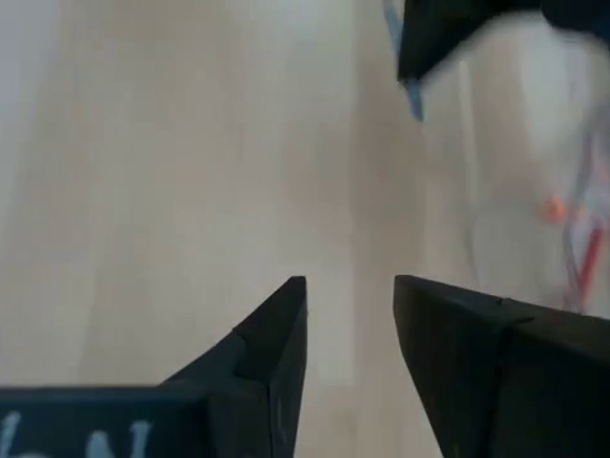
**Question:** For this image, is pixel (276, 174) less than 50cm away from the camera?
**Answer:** Yep

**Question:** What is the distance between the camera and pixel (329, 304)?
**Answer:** 24.3cm

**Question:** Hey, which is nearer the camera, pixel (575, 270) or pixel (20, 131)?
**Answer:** Pixel (20, 131)

